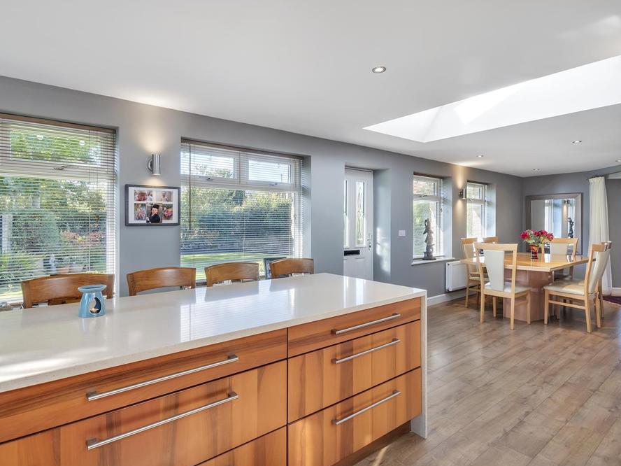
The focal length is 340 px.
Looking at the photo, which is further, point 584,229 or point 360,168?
point 584,229

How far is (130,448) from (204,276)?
246 centimetres

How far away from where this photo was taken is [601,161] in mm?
5863

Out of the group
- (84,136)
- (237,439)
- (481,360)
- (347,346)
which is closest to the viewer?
(237,439)

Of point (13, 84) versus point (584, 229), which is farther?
point (584, 229)

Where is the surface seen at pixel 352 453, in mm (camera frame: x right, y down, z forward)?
(216, 1148, 1801)

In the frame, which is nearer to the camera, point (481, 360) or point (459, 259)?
point (481, 360)

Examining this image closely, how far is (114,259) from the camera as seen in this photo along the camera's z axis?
2.98 m

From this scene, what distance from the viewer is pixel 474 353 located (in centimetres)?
354

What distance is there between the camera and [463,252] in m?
6.22

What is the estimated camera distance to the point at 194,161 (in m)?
3.49

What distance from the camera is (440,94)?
2.81 meters

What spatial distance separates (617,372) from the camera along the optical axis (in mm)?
3123

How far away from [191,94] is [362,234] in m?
3.19

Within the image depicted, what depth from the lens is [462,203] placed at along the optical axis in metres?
6.25

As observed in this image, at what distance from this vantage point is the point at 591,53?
215 cm

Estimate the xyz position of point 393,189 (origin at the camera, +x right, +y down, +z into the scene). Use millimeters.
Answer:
(1217, -643, 5103)

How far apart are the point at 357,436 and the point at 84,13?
2565mm

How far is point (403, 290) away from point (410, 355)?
380 mm

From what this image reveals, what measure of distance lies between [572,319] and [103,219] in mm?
5944

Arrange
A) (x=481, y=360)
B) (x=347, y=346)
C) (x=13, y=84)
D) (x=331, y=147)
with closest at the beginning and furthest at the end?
(x=347, y=346) < (x=13, y=84) < (x=481, y=360) < (x=331, y=147)

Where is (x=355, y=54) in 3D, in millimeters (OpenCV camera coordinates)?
(280, -1111, 2157)

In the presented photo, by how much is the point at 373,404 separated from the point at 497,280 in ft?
11.3
